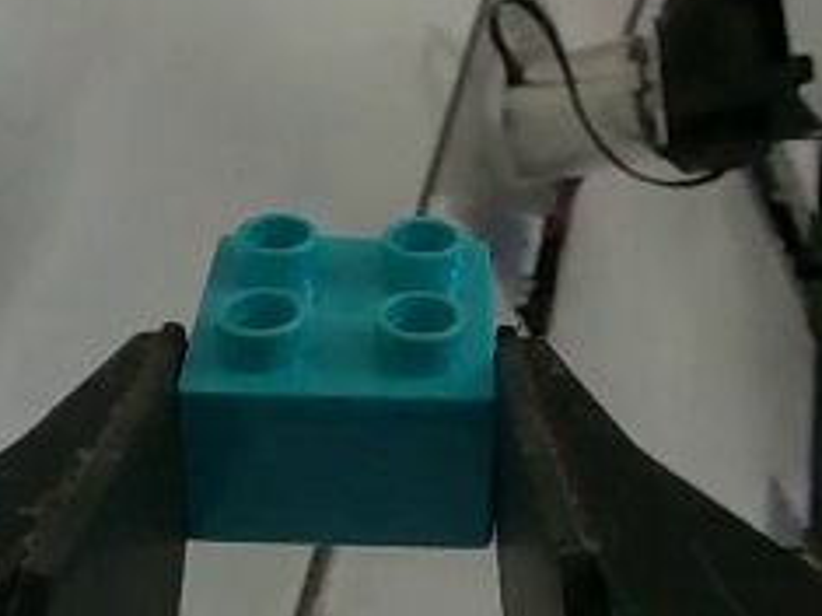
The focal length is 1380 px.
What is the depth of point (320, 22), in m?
0.59
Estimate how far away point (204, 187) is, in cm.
49.1
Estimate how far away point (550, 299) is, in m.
0.75
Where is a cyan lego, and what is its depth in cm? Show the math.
Pixel: (337, 390)
Endpoints: (183, 376), (494, 384)
Size in the image = √((494 − 183)² + (384 − 376)²) = 311 px
Physical size ≈ 3.0 cm
Distance = focal length × physical size / size in the image = 1380 × 3.0 / 311 = 13.3 cm
